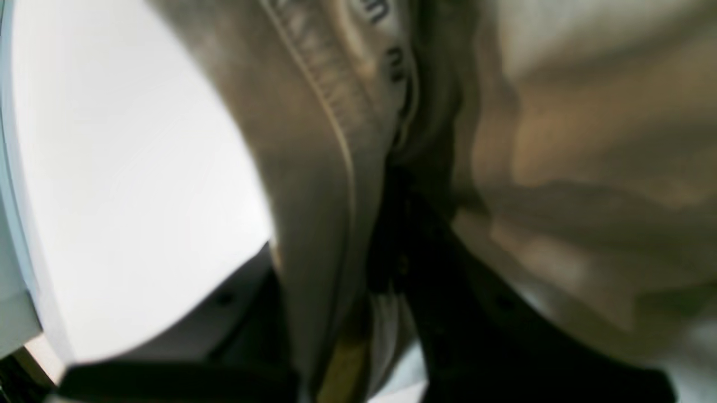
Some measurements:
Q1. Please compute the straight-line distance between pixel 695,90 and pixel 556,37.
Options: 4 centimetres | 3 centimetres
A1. 4 centimetres

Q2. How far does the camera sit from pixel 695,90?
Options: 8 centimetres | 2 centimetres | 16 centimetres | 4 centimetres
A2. 8 centimetres

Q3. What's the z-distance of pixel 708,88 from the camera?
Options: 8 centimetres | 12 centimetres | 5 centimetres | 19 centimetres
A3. 8 centimetres

